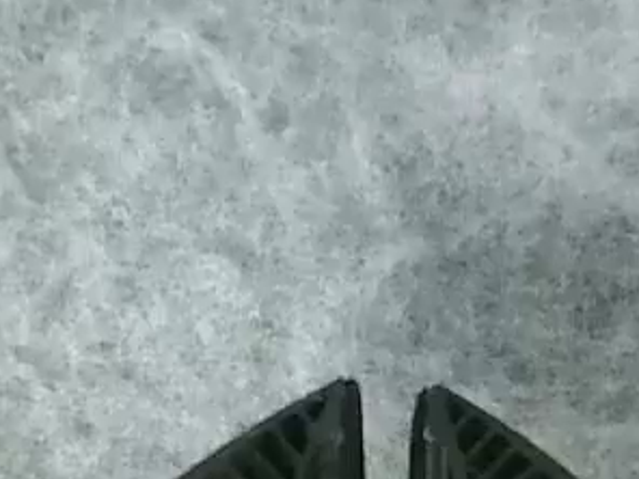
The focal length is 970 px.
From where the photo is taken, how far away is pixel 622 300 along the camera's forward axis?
0.459ft

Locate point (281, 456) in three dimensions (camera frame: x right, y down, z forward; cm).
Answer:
(-0.4, 2.6, 11.5)

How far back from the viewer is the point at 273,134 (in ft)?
0.46

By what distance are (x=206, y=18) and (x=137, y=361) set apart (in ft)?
0.16

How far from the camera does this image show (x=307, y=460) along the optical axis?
0.11 metres

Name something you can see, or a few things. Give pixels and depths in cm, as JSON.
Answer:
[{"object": "carpet", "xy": [629, 63], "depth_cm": 13.6}]

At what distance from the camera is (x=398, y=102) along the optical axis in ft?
0.45

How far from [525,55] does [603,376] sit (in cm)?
4.9

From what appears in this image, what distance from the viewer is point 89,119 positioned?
0.463ft

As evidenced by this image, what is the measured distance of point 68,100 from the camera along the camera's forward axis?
14.1 cm

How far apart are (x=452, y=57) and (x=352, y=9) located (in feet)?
0.05

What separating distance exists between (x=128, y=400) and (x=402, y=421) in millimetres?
40

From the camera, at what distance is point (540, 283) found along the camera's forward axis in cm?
14.0

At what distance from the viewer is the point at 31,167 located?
0.14 meters

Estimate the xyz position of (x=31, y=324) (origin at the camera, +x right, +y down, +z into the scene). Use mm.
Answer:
(-41, 12, 145)
